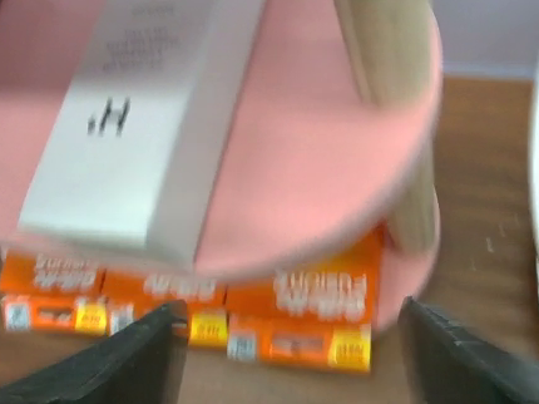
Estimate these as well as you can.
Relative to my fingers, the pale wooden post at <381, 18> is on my right.
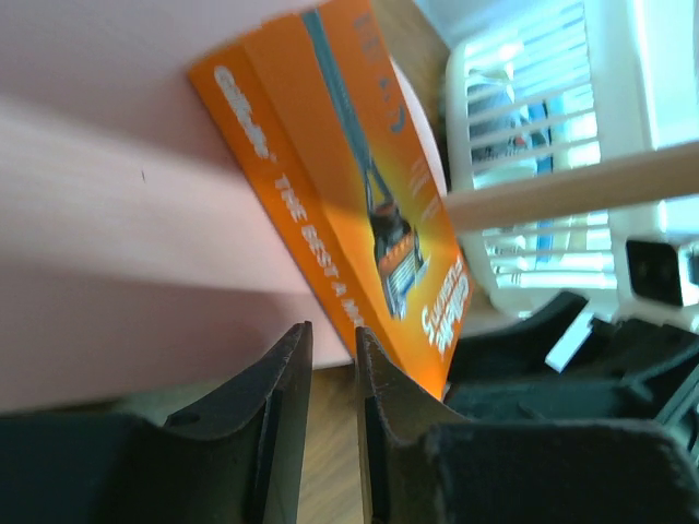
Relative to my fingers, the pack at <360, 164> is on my right.
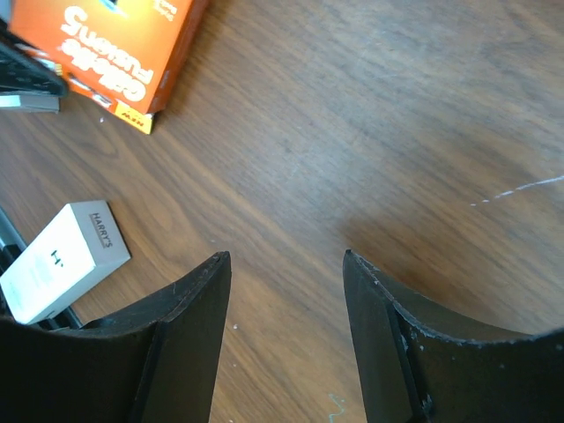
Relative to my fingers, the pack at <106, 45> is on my left.
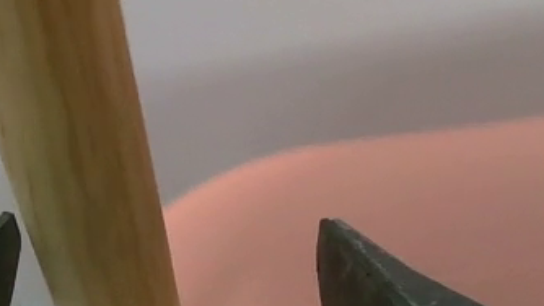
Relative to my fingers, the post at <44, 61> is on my left.
